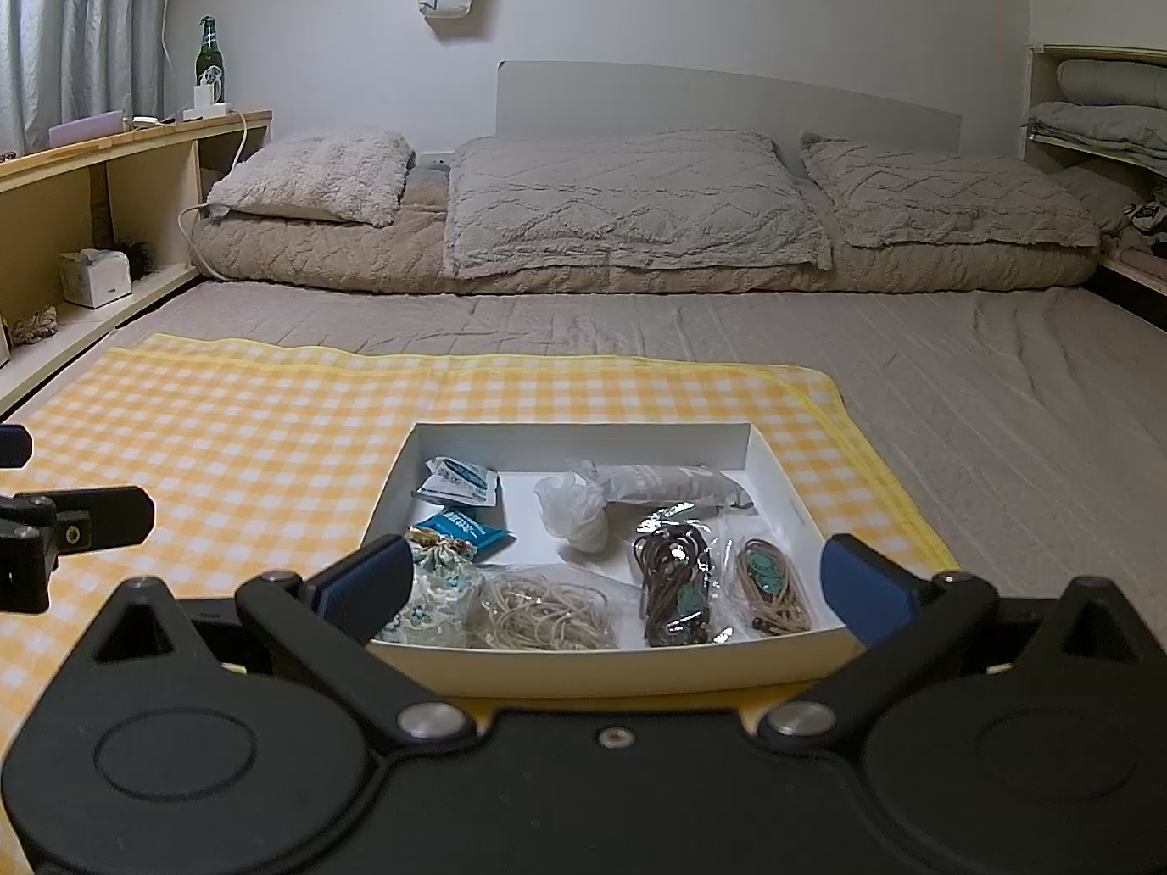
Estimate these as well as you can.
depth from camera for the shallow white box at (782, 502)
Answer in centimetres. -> Approximately 50.3 cm.
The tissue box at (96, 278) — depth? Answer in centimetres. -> 78.1 cm from the camera.
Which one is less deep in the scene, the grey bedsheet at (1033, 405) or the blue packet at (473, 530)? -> the blue packet
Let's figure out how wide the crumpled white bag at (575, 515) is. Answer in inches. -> 1.9 in
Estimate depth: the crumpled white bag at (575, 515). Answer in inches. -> Roughly 18.0 in from the viewpoint.
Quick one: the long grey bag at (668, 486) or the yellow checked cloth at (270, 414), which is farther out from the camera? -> The yellow checked cloth is the farther one.
